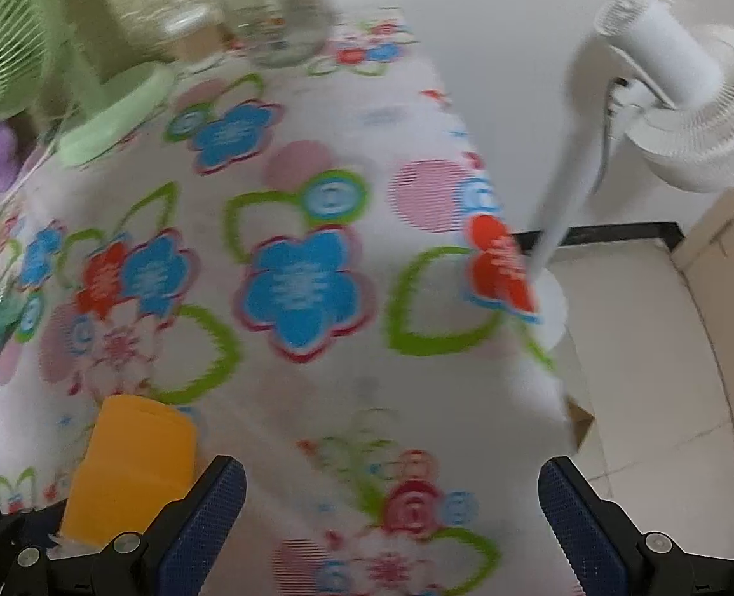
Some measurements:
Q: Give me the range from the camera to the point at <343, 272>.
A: 227 millimetres
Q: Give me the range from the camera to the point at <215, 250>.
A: 247 millimetres
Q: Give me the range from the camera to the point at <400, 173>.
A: 258 millimetres
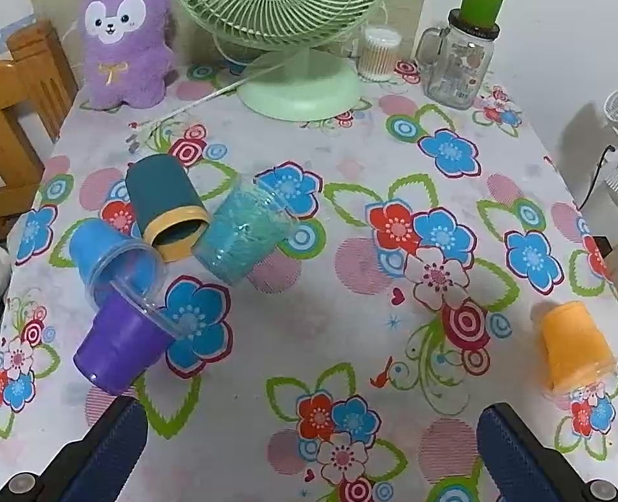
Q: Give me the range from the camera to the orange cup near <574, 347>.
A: 298 millimetres
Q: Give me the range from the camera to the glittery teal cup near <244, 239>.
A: 336 millimetres
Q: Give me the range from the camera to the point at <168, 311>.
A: 352 millimetres
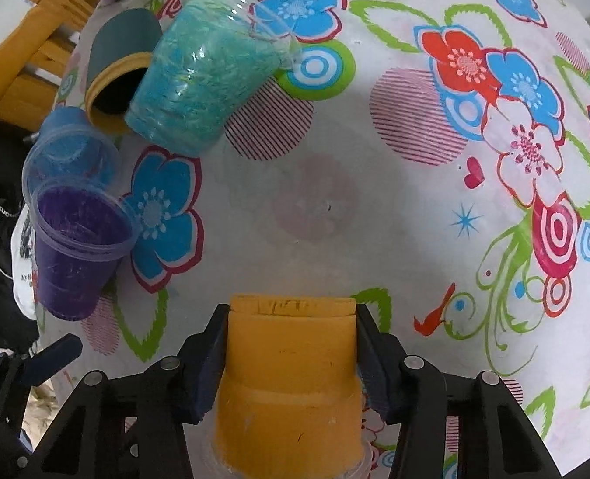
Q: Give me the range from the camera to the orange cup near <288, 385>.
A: 85 millimetres
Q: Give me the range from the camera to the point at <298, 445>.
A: 79 millimetres
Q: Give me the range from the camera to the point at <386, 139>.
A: 132 millimetres
